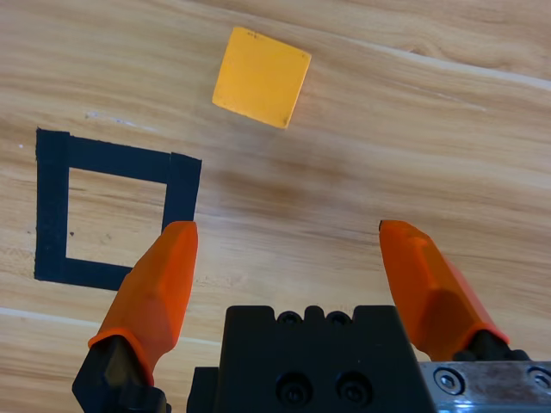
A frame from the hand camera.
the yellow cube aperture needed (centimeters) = 4.0
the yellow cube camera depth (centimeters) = 16.4
